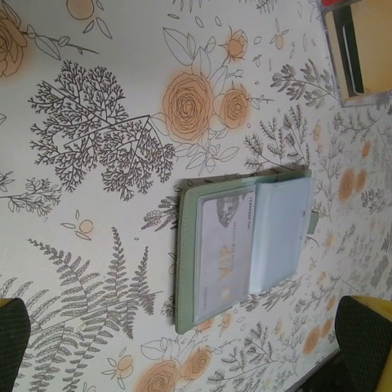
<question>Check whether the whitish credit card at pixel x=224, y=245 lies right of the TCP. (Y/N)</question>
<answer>Y</answer>
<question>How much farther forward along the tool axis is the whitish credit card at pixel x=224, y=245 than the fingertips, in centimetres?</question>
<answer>11.9 centimetres</answer>
